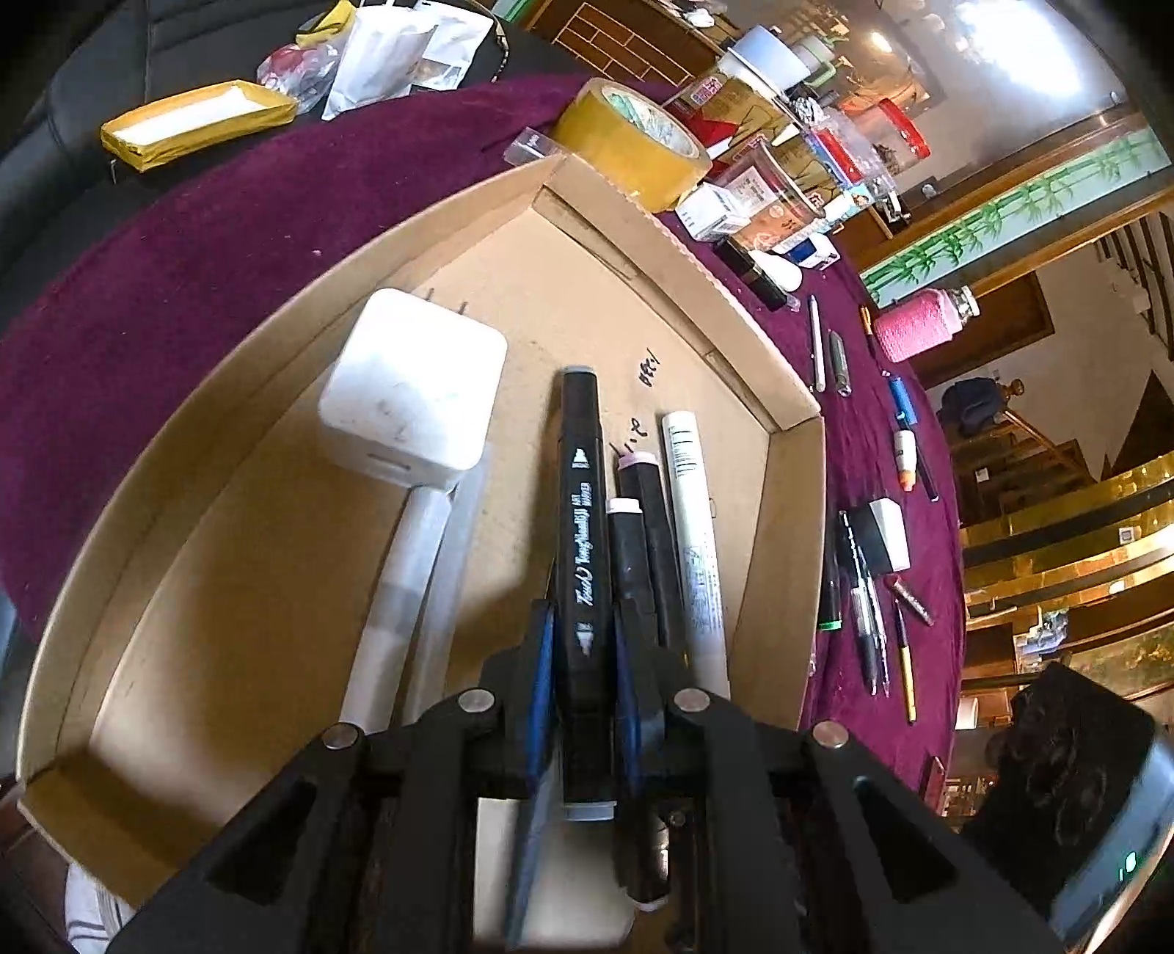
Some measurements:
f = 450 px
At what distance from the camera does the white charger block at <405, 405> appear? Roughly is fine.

11 cm

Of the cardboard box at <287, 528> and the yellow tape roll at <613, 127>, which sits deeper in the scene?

The yellow tape roll

